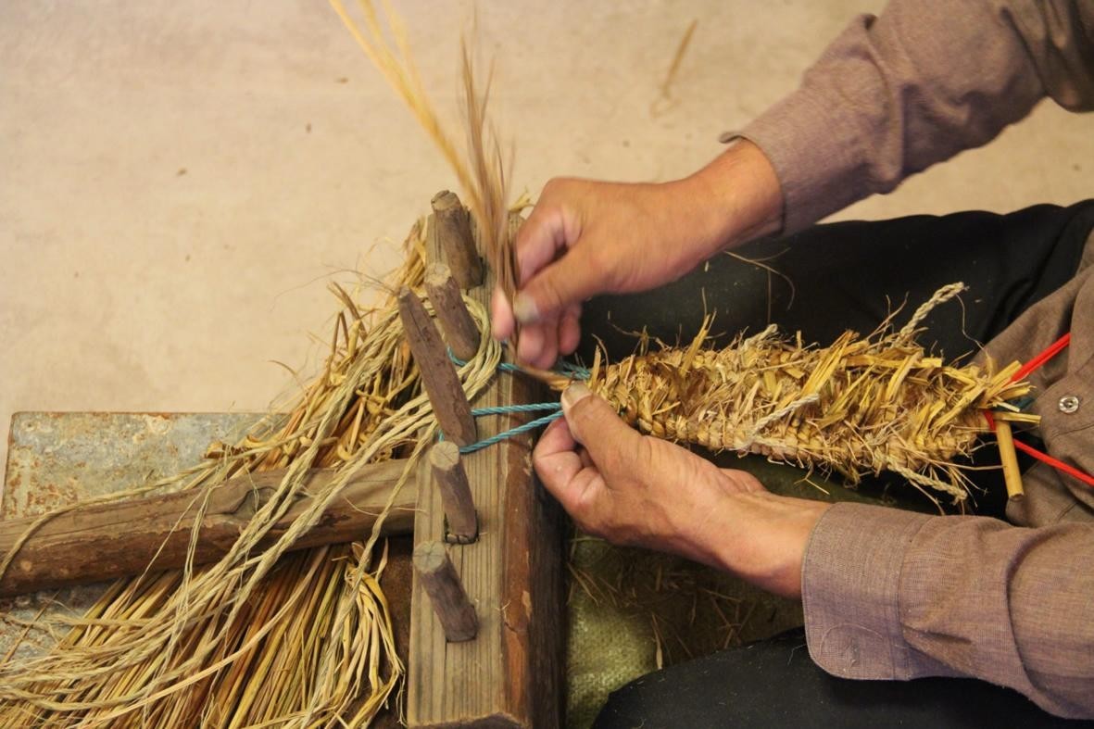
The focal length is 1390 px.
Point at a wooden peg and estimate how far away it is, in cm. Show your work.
Location: (436, 371)
Edges: (403, 287), (467, 445)
Span in pixels = √((467 - 403)² + (445 - 287)²) = 170 px
Physical span ≈ 10.4 cm
Distance from the camera = focal length × physical span / span in pixels = 1390 × 10.4 / 170 = 85.0 cm
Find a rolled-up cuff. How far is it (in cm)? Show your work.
Location: (859, 590)
Edges: (857, 678), (859, 505)
Span in pixels = √((859 - 857)² + (678 - 505)²) = 173 px
Physical span ≈ 10.3 cm
Distance from the camera = focal length × physical span / span in pixels = 1390 × 10.3 / 173 = 82.8 cm
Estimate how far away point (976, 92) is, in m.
0.926
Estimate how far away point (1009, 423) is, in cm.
91.4
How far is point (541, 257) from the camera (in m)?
0.926
